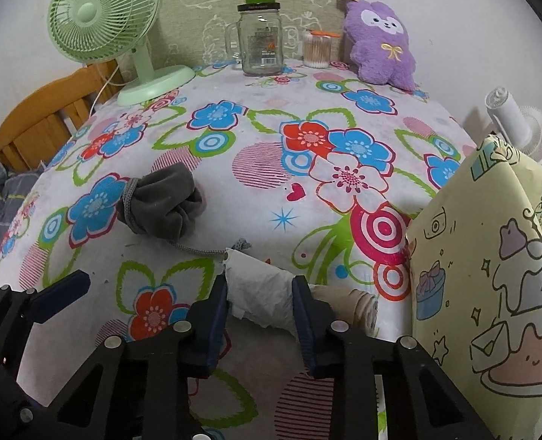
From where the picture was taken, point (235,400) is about 95 mm away.
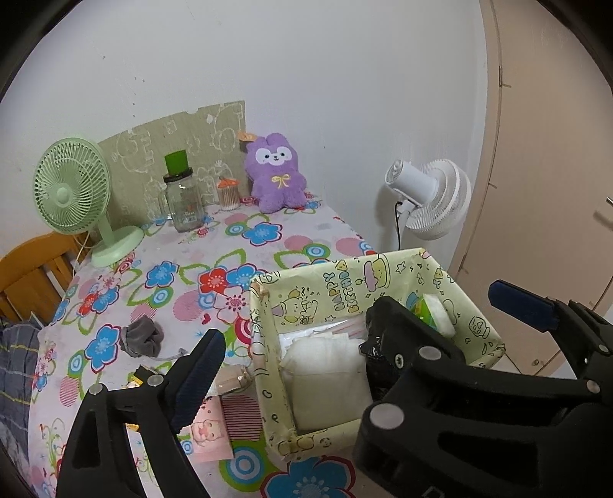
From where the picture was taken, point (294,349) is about 207 mm away.
